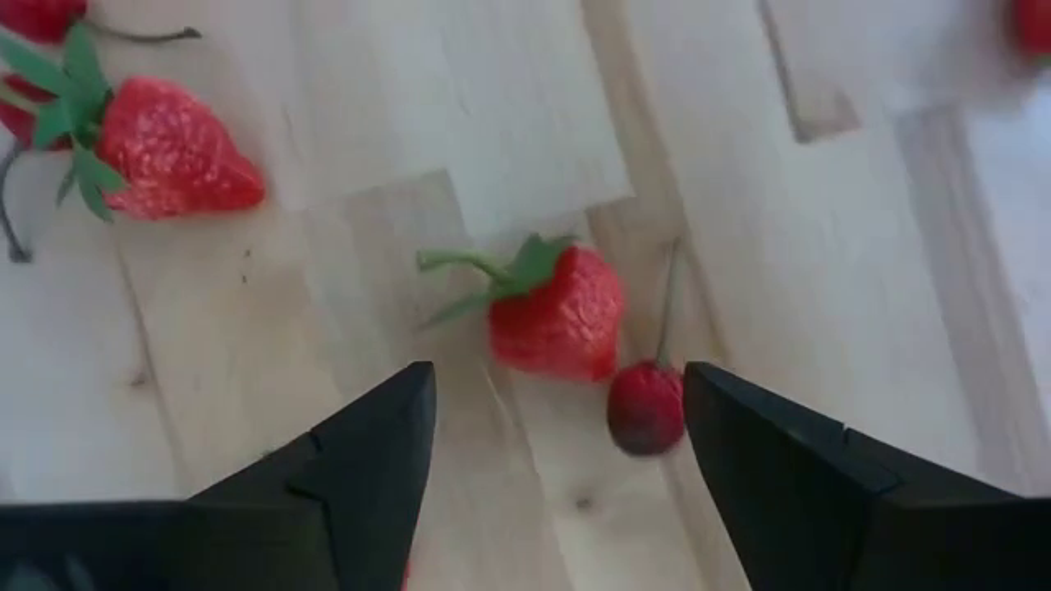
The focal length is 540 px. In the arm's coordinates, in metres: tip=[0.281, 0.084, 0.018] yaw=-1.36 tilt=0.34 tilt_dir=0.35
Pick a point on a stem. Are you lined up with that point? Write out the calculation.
Stem: at (674, 268)
Going straight down, the gripper lands at: (572, 379)
Error right in the picture ≈ 0.027 m
Error up in the picture ≈ 0.025 m
Picture right, in the arm's axes = (cos(yaw), sin(yaw)) = (cos(-1.36), sin(-1.36)) = (0.209, -0.978)
Picture up, in the arm's axes = (-sin(yaw), cos(yaw)) = (0.978, 0.209)
Move = error right × picture right + error up × picture up = 0.027 × (0.209, -0.978) + 0.025 × (0.978, 0.209) = (0.030, -0.021) m
Goal = tip + move = (0.281, 0.084) + (0.030, -0.021) = (0.311, 0.063) m
Distance to move = √(0.030² + (-0.021)²) = 0.037 m
Lined up (within 0.02 m)? 0.037 ≥ 0.02, so no
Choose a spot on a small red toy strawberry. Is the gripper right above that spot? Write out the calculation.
Small red toy strawberry: at (552, 297)
Going straight down, the gripper lands at: (572, 379)
Error right in the picture ≈ -0.004 m
Error up in the picture ≈ 0.017 m
Picture right, in the arm's axes = (cos(yaw), sin(yaw)) = (cos(-1.36), sin(-1.36)) = (0.209, -0.978)
Picture up, in the arm's axes = (-sin(yaw), cos(yaw)) = (0.978, 0.209)
Move = error right × picture right + error up × picture up = -0.004 × (0.209, -0.978) + 0.017 × (0.978, 0.209) = (0.016, 0.007) m
Goal = tip + move = (0.281, 0.084) + (0.016, 0.007) = (0.297, 0.091) m
Distance to move = √(0.016² + 0.007²) = 0.017 m
Lined up (within 0.02 m)? 0.017 < 0.02, so yes
